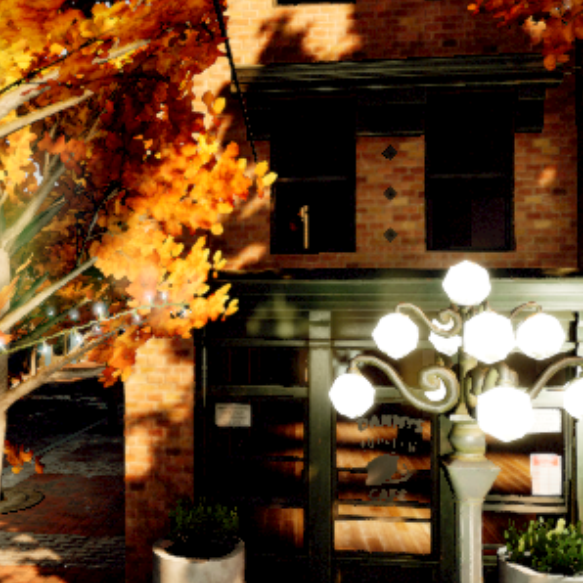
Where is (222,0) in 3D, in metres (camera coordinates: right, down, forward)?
(-0.38, -1.52, 3.31)

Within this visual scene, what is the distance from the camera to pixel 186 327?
15.8 feet

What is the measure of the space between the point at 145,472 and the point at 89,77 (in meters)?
5.22

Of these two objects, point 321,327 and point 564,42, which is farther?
point 321,327

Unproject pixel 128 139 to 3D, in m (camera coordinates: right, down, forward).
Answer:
(-1.05, -0.96, 3.91)

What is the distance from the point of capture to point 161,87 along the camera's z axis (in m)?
5.23

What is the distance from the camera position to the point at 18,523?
393 inches

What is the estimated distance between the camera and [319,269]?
7.43 m

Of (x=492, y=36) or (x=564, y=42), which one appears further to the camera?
(x=492, y=36)

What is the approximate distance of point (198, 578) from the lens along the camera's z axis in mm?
6349

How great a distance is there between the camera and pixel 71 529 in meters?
9.79

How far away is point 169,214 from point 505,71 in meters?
5.18

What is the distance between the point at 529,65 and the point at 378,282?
3.00m

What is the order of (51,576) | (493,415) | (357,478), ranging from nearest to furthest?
(493,415) → (51,576) → (357,478)

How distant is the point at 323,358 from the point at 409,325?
402cm

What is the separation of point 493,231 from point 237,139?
55.0ft

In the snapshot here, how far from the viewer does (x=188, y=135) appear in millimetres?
3882

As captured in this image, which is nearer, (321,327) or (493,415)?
(493,415)

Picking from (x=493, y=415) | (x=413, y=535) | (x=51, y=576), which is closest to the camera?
(x=493, y=415)

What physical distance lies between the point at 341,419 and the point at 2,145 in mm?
18238

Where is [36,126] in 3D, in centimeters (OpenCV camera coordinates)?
(-452, -290, 1066)

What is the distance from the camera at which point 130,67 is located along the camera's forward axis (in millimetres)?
3469

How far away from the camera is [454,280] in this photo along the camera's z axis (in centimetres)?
353
